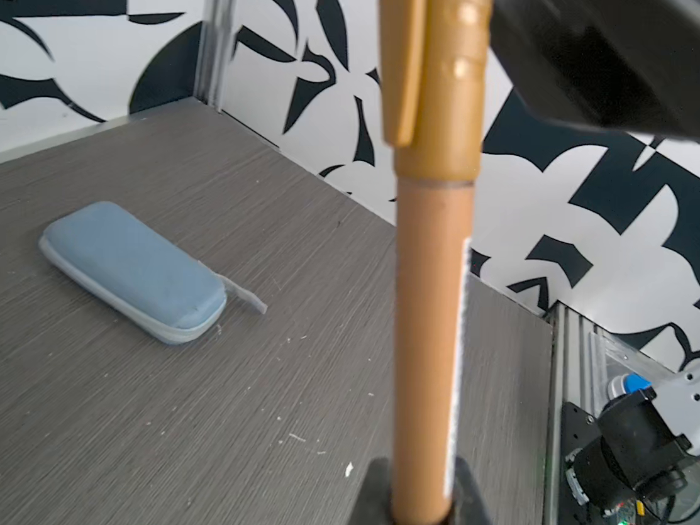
What's the camera's distance to point (x=241, y=7), in inches? Leave out the unit.

28.2

What's the camera depth reading for point (x=640, y=182), in inches? Leave out the unit.

22.3

How much extra distance from the camera does point (x=143, y=186) have compared with point (x=329, y=420), in inches? Leave out the unit.

5.5

What's the camera depth reading for point (x=444, y=353), in inches? Leave out the unit.

2.4

